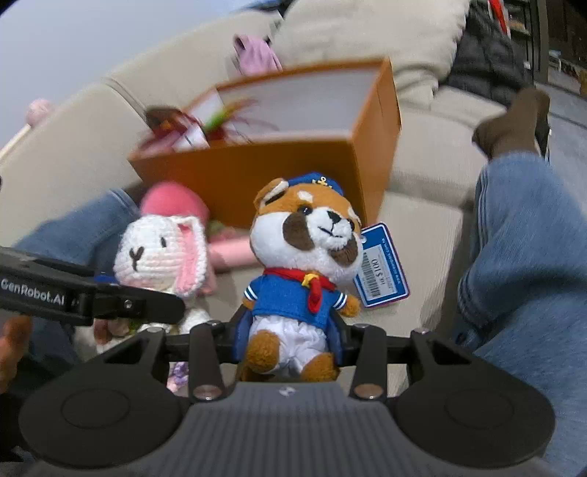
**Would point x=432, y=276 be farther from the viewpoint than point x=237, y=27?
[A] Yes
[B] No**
[B] No

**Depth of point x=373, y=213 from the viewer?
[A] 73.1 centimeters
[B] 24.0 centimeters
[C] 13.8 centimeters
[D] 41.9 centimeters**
[B] 24.0 centimeters

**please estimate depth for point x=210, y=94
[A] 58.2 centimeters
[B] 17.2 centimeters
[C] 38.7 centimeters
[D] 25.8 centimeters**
[C] 38.7 centimeters

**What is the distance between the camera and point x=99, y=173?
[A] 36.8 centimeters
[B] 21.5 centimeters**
[A] 36.8 centimeters

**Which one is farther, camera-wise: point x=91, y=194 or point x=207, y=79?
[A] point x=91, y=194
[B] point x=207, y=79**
[B] point x=207, y=79

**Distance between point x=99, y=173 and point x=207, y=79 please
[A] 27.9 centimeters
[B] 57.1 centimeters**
[A] 27.9 centimeters

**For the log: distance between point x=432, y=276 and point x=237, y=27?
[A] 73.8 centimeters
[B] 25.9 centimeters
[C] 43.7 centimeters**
[A] 73.8 centimeters

